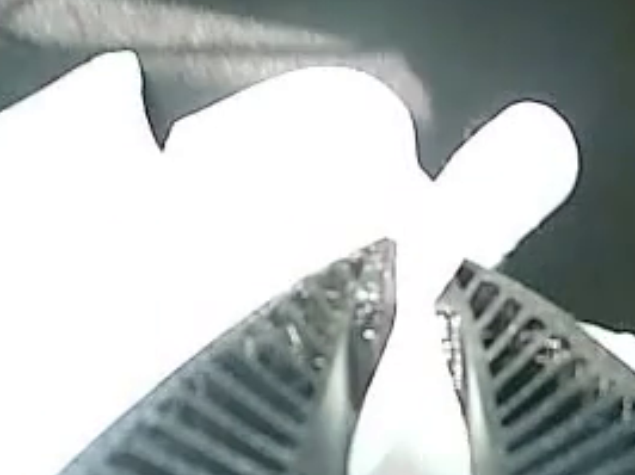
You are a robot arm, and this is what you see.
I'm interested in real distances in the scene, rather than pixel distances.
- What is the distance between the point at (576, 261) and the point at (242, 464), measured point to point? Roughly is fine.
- 22 centimetres
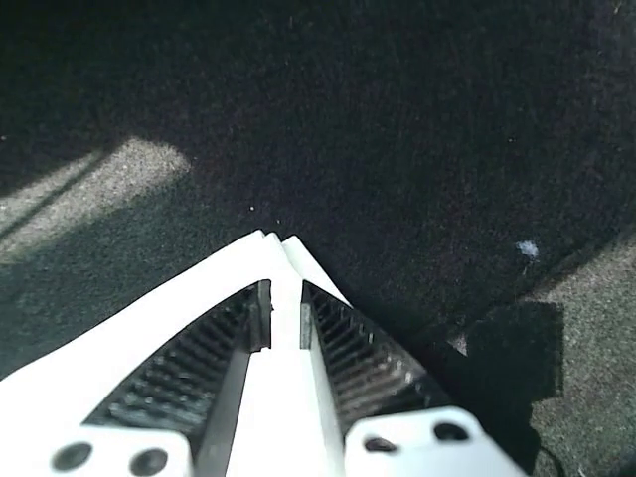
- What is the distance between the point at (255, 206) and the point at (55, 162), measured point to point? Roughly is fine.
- 7 centimetres
